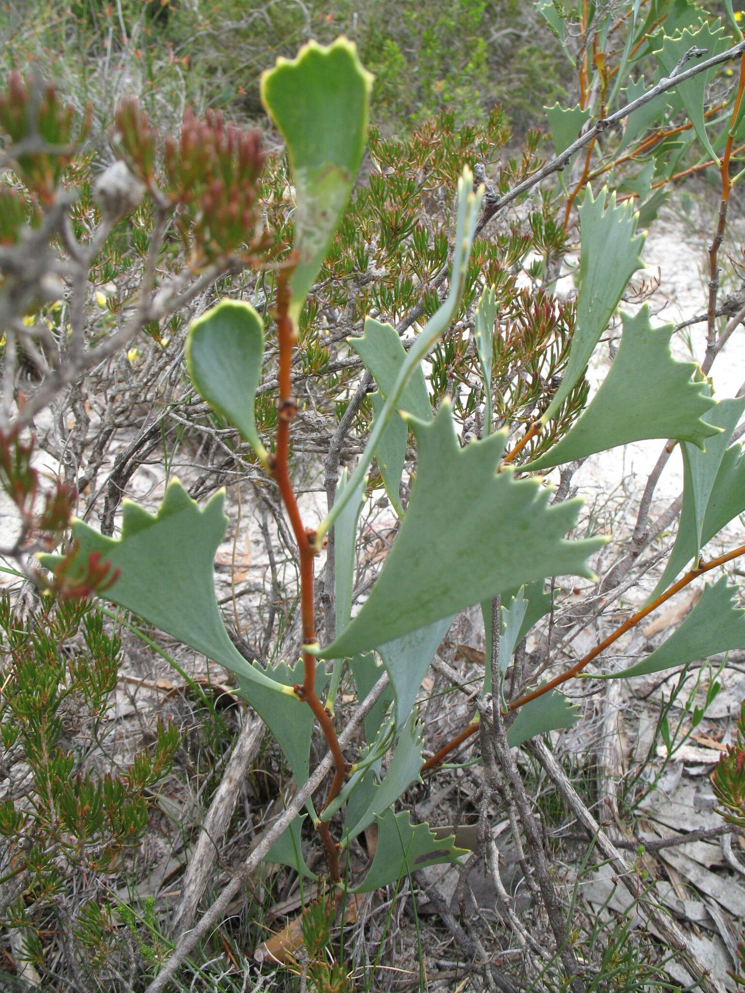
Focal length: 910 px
line length the point at <480, 519> to the green leaf @ <427, 331>	67 millimeters
the point at <654, 358> distance from the grey-green leaf @ <463, 539>	135 millimeters
nearest to cam (the point at <131, 177>|the green leaf @ <427, 331>)	The point at <131, 177>
sensor-to-grey-green leaf @ <463, 539> distance	317 millimeters
measured depth of the point at <657, 407>	395 millimeters
the point at <480, 519> distance from viewpoint	315 millimeters
